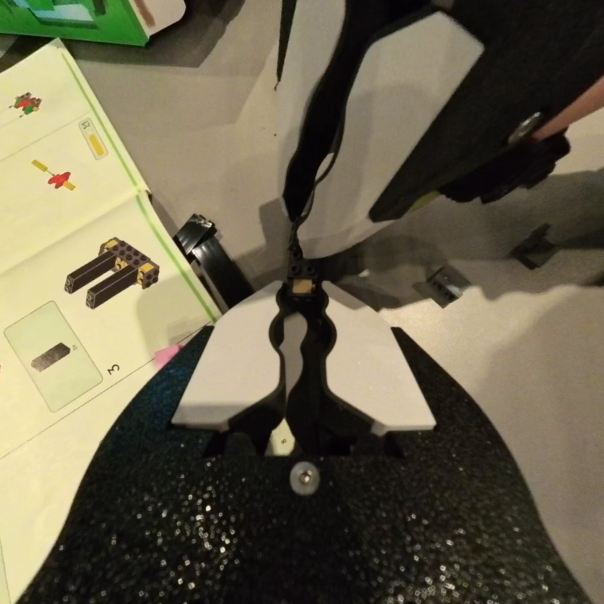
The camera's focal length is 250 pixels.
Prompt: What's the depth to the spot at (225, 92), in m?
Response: About 0.199 metres from the camera.

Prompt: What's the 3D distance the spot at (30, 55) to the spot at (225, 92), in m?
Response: Around 0.188 metres, point to point.

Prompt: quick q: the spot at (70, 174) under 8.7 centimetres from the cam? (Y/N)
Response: N

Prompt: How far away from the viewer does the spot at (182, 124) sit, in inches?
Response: The spot at (182, 124) sits about 7.6 inches away.

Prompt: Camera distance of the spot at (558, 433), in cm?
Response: That's 11.8 centimetres.

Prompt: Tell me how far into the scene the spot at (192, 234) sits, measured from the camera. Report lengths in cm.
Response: 15.7 centimetres or so.

